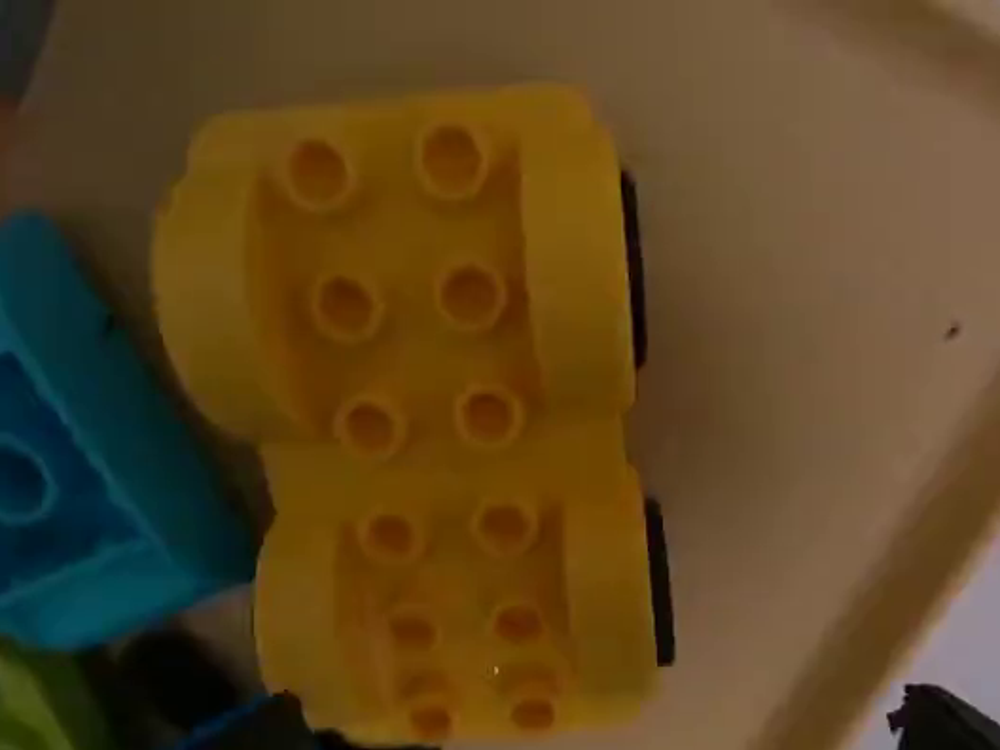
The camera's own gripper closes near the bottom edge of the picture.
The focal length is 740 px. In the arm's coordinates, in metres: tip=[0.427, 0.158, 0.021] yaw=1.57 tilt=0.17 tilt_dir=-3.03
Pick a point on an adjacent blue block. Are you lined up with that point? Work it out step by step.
Adjacent blue block: at (108, 529)
Where the gripper would land: (608, 680)
Error right in the image: about -0.072 m
Error up in the image: about 0.021 m
Image right, in the arm's axes = (cos(yaw), sin(yaw)) = (cos(1.57), sin(1.57)) = (0.001, 1.000)
Image up, in the arm's axes = (-sin(yaw), cos(yaw)) = (-1.000, 0.001)
Move = error right * image right + error up * image up = -0.072 * (0.001, 1.000) + 0.021 * (-1.000, 0.001) = (-0.021, -0.072) m
Goal = tip + move = (0.427, 0.158) + (-0.021, -0.072) = (0.406, 0.086) m
Length of the move = sqrt((-0.021)^2 + (-0.072)^2) = 0.075 m
Lined up (within 0.02 m)? 0.075 >= 0.02, so no
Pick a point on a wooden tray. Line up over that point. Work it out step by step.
Wooden tray: at (896, 222)
Where the gripper would land: (608, 680)
Error right in the image: about 0.045 m
Error up in the image: about 0.063 m
Image right, in the arm's axes = (cos(yaw), sin(yaw)) = (cos(1.57), sin(1.57)) = (0.001, 1.000)
Image up, in the arm's axes = (-sin(yaw), cos(yaw)) = (-1.000, 0.001)
Move = error right * image right + error up * image up = 0.045 * (0.001, 1.000) + 0.063 * (-1.000, 0.001) = (-0.063, 0.045) m
Goal = tip + move = (0.427, 0.158) + (-0.063, 0.045) = (0.364, 0.203) m
Length of the move = sqrt((-0.063)^2 + 0.045^2) = 0.077 m
Lined up to begin with (within 0.02 m)? 0.077 >= 0.02, so no
